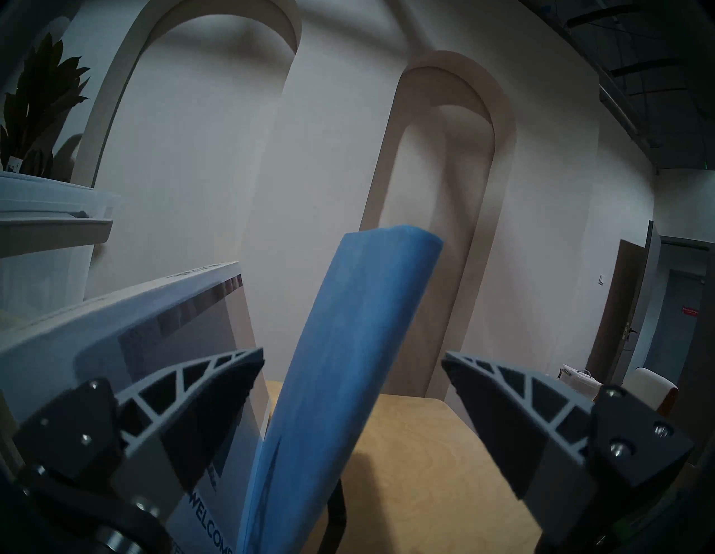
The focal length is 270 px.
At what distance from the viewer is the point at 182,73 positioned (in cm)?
110.0

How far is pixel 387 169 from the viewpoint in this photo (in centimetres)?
146.3

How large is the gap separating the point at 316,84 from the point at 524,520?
4.816ft

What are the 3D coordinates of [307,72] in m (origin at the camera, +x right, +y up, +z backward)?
(-0.202, 0.895, -1.094)

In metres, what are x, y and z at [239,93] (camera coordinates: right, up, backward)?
(-0.553, 0.885, -1.194)

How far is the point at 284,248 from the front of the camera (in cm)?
119.6

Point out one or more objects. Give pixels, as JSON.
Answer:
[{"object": "white book", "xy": [135, 320]}]

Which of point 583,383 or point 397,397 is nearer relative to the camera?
point 397,397

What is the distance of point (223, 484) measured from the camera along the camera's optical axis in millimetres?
139

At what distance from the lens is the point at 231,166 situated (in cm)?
124.2

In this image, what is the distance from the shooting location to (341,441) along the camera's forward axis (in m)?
0.08

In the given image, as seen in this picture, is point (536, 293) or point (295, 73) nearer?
point (295, 73)

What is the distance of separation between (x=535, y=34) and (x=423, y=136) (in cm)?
117.5

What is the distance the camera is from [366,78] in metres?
1.17

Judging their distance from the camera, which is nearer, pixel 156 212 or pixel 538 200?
pixel 156 212

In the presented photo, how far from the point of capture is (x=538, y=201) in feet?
5.08

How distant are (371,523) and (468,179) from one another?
1760 mm

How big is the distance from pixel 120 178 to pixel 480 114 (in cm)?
202.9
